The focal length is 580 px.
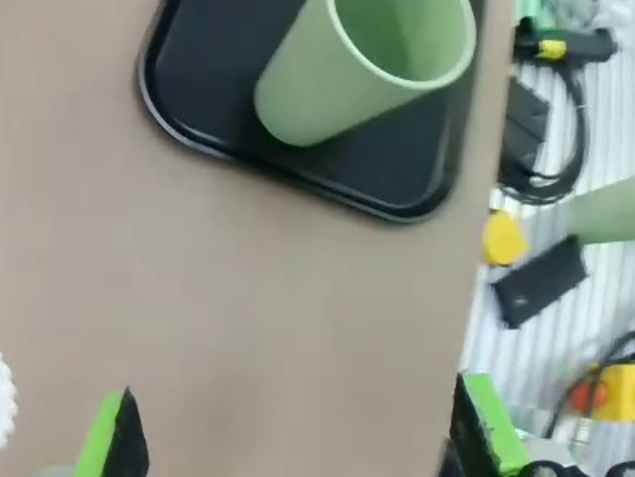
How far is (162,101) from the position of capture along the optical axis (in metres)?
0.364

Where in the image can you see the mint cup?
[365,44]

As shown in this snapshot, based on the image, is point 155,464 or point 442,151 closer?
point 155,464

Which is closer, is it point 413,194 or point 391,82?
point 391,82

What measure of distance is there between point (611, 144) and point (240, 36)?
59.7 cm

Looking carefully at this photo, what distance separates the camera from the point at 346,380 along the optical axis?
397 mm

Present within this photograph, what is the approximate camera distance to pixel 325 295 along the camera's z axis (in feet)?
1.310

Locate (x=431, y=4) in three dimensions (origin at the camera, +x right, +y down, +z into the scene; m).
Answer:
(0.063, -0.128, 0.297)

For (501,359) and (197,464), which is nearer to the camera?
(197,464)

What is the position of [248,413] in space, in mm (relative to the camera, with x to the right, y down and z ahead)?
(-44, 114, 365)

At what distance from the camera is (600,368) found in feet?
2.139

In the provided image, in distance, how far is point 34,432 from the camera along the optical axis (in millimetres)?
306

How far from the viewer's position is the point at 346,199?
0.403 meters

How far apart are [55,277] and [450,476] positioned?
1.382 ft

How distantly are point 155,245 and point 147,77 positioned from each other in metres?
0.111

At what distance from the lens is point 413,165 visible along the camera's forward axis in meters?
0.444

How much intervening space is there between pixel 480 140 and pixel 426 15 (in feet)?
0.648

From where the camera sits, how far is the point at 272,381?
374 millimetres
